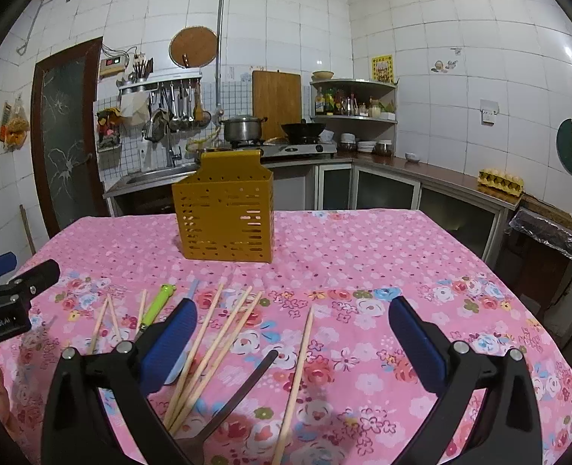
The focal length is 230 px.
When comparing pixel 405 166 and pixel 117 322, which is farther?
pixel 405 166

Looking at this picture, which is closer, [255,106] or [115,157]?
[115,157]

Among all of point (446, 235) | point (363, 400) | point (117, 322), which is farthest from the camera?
point (446, 235)

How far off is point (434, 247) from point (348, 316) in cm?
26.8

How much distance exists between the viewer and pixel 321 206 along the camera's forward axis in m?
1.532

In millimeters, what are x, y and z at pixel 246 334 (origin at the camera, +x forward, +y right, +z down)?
(234, -44, 112)

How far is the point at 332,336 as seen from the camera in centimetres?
23.0

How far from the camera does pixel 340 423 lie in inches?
5.43

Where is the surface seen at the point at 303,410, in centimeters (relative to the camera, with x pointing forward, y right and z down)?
(15.2, 1.4, 15.0)

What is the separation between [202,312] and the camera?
0.260 meters

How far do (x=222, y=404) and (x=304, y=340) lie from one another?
4.24 inches

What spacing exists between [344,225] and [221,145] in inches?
54.35

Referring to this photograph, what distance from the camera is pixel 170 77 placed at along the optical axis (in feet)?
3.770

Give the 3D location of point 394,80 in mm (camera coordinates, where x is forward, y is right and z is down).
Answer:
(1521, 924, -1307)

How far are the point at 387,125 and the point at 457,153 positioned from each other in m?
0.693

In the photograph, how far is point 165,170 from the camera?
126.8 cm

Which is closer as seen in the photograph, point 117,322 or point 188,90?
point 117,322

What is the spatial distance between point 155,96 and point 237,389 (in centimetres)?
170.0

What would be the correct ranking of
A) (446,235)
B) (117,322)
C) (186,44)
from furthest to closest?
(186,44) → (446,235) → (117,322)

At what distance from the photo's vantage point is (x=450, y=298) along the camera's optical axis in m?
0.263

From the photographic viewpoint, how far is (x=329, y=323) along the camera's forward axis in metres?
0.248

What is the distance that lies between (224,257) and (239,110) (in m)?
1.556

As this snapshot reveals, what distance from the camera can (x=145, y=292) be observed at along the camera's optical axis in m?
0.282
